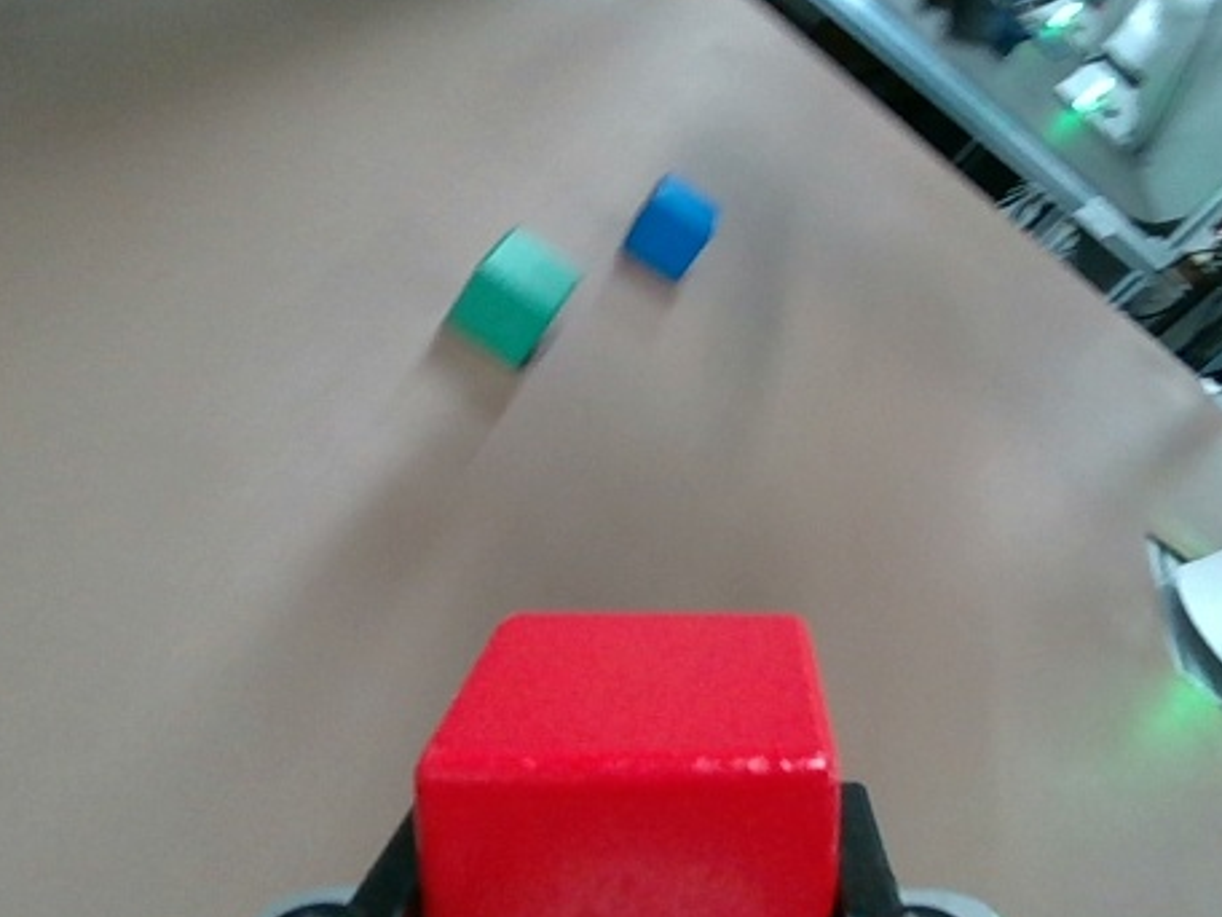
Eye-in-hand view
(1) More than 0.028 meters wide: is that true of the blue block at (x=679, y=218)?
Solution: yes
(2) Tell me the distance from the camera to the blue block at (x=679, y=218).
Solution: 0.745 meters
